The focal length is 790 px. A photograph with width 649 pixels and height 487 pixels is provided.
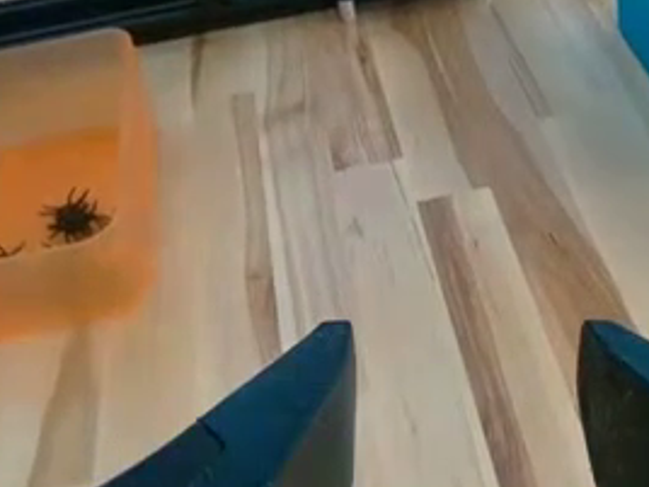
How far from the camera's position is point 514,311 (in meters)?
0.398

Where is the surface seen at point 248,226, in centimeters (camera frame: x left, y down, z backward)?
(4.3, -1.0, -47.0)

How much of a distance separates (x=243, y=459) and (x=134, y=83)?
45.5 cm

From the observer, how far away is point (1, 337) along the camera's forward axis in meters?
0.445

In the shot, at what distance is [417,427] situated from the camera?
367 mm

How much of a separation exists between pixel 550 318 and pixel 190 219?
22.2cm

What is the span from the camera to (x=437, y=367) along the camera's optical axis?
1.266 ft

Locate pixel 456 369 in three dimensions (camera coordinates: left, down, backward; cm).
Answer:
(-6.6, 6.2, -38.3)

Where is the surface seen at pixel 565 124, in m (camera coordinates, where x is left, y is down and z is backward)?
(-0.153, -0.075, -0.481)

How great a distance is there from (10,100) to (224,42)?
0.159m

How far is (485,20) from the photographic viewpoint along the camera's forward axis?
22.28 inches

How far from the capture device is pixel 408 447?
14.24 inches

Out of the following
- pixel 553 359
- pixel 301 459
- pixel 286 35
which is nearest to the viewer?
pixel 301 459

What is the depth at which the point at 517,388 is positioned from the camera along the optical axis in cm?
37.0

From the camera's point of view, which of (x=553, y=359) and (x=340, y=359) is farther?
(x=553, y=359)

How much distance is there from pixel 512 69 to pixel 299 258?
0.678 feet

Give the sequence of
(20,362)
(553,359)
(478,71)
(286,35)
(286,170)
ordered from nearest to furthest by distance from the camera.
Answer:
(553,359) → (20,362) → (286,170) → (478,71) → (286,35)

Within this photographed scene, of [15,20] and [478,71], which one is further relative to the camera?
[15,20]

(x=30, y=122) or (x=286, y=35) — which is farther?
(x=286, y=35)

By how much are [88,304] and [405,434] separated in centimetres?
18.4

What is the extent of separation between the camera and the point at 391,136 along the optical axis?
500 mm

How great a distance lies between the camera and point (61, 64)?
51.4 centimetres

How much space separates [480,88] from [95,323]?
11.12 inches
